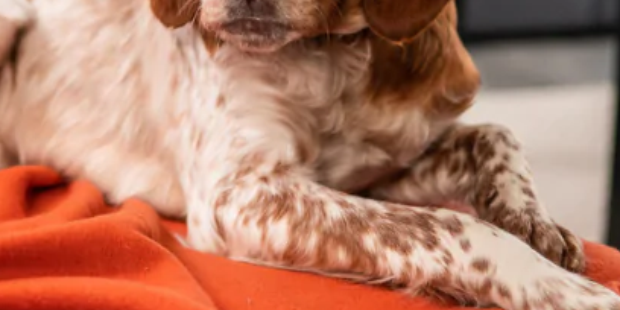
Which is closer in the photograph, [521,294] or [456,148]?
[521,294]

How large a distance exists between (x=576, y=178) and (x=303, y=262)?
2.12 metres

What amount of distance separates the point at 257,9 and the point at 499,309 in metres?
0.42

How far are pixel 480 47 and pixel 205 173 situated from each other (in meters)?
3.31

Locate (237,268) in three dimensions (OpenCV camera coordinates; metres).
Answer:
(-0.08, 0.13, 1.43)

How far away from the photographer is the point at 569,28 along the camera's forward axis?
488 centimetres

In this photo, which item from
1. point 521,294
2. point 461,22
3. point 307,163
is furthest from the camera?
point 461,22

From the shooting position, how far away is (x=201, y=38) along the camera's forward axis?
5.27 ft

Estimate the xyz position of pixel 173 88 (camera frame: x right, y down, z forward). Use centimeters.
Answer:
(-18, -9, 169)

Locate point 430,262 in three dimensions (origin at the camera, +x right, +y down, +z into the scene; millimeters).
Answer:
(128, 114, 1376)

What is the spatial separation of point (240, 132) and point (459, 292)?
34 centimetres

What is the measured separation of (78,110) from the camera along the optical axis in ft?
5.73

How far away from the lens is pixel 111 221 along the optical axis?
1.36 m

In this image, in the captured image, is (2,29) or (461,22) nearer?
(2,29)

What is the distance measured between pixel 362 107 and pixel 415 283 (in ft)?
0.88

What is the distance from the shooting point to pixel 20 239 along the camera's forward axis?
1.30 meters

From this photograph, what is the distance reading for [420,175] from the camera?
5.57ft

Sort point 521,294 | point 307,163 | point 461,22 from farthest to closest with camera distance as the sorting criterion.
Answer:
point 461,22 → point 307,163 → point 521,294

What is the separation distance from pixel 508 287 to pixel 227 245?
1.12ft

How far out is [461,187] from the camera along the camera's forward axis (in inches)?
65.8

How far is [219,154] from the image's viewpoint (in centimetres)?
153

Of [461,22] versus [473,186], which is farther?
[461,22]

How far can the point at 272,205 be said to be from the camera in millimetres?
1451
